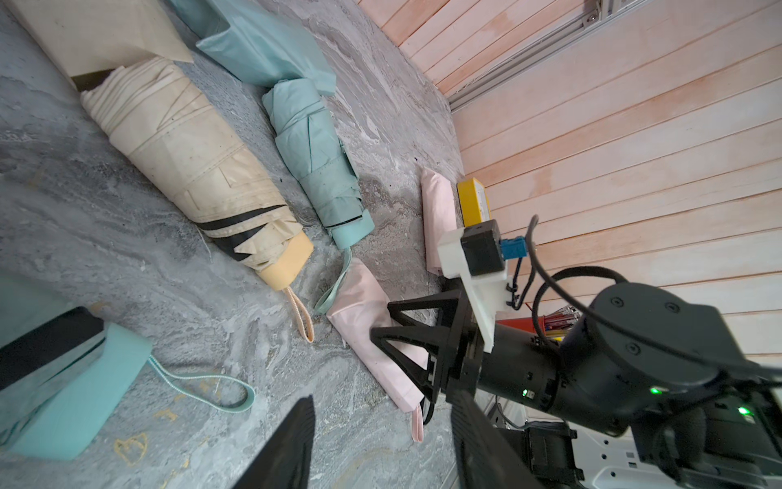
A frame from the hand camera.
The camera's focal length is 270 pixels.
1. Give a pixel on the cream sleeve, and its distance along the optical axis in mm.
(97,38), 154 millimeters
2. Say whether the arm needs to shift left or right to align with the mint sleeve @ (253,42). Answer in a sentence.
Relative to my fingers, the mint sleeve @ (253,42) is on my left.
